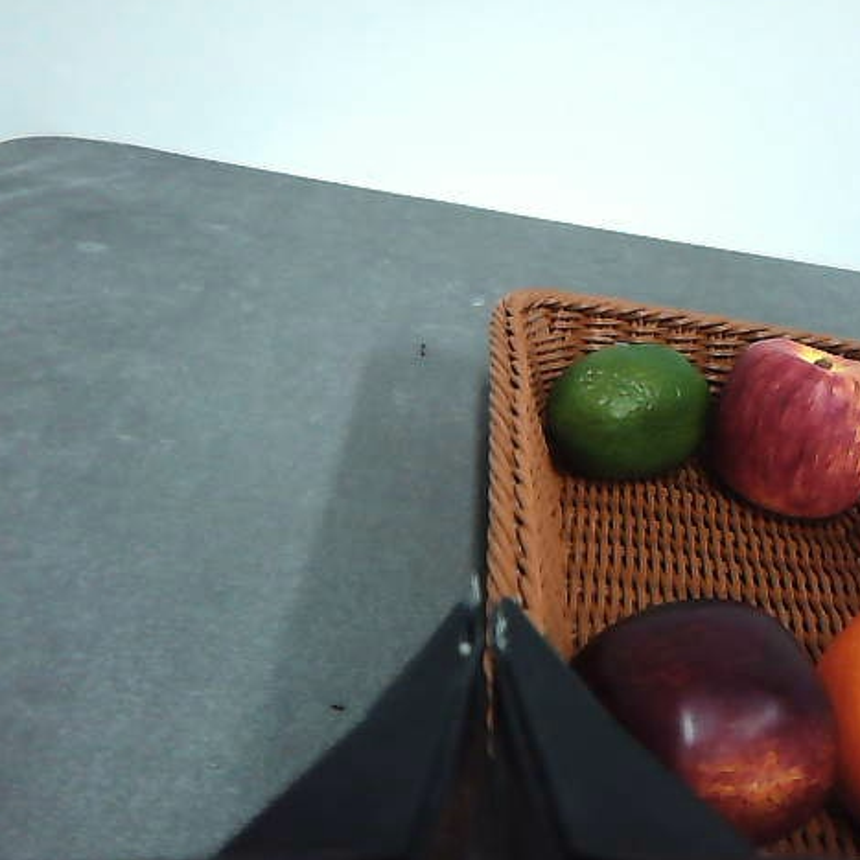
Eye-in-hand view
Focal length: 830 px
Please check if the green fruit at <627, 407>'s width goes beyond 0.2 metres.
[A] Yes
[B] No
B

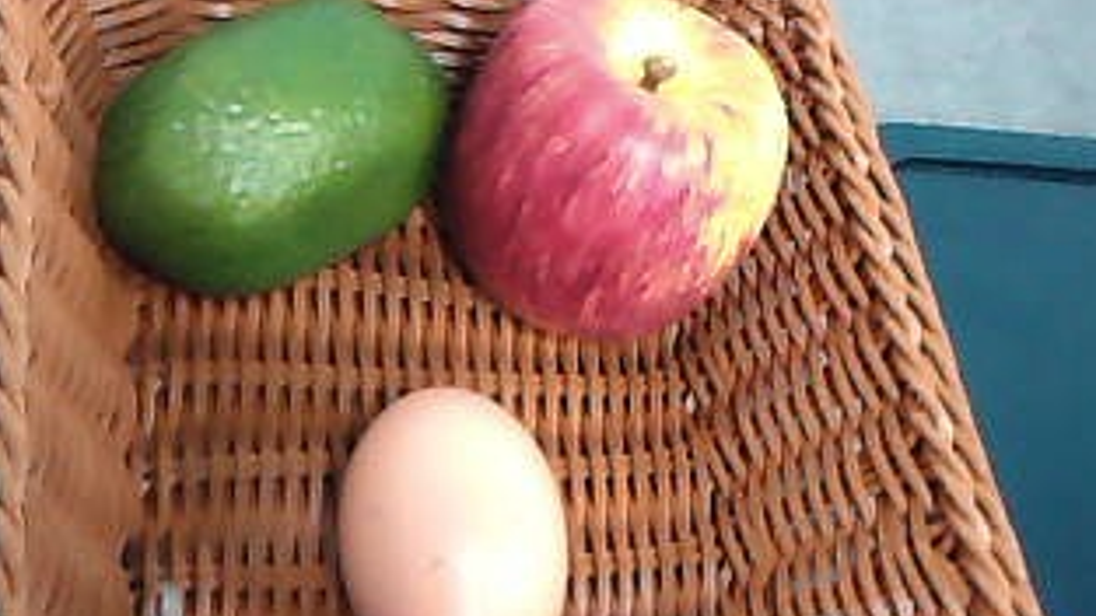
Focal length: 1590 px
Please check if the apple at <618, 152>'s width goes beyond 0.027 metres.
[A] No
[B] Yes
B

